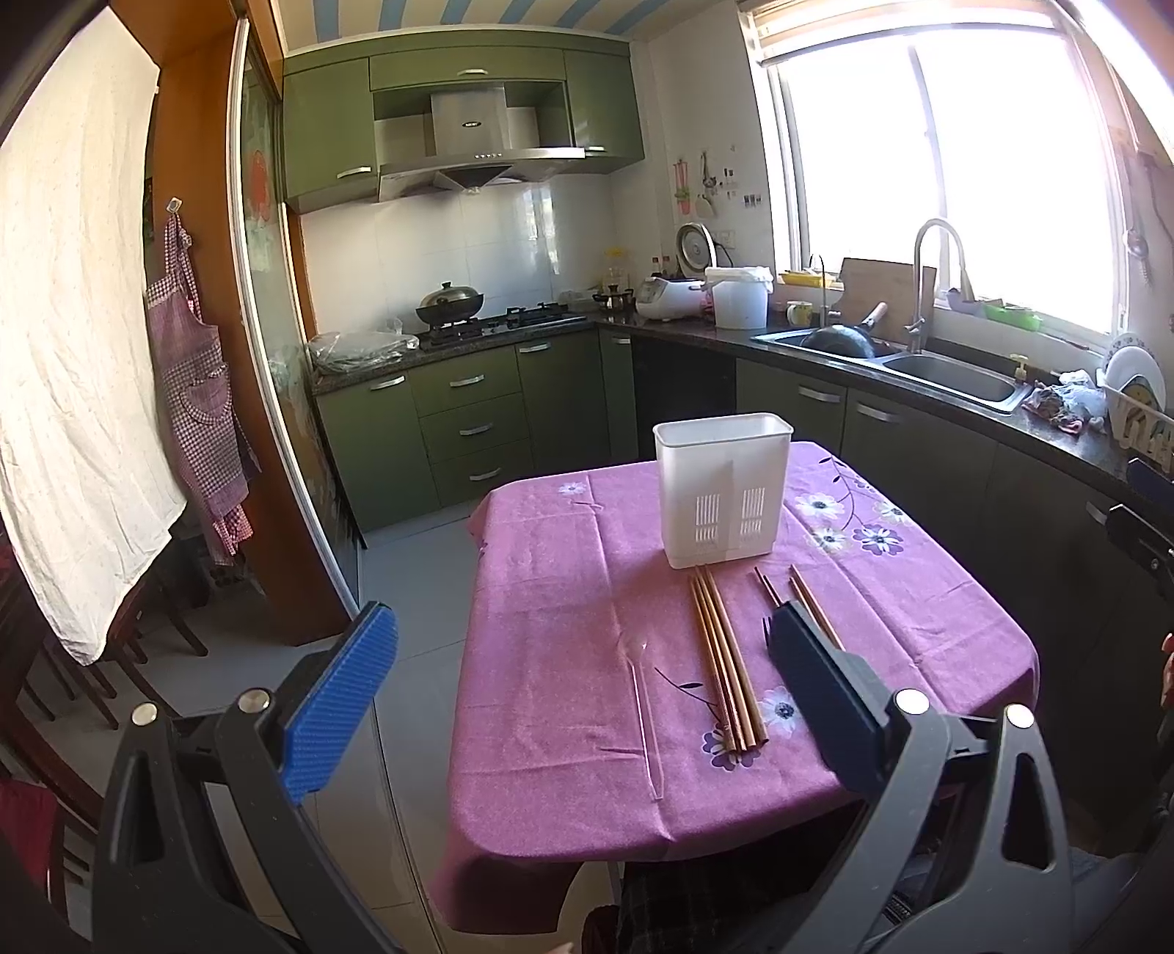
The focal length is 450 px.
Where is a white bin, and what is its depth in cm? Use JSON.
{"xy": [723, 468], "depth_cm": 44.4}
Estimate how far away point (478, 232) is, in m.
2.070
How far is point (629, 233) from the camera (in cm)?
225.1
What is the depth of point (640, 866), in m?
0.246
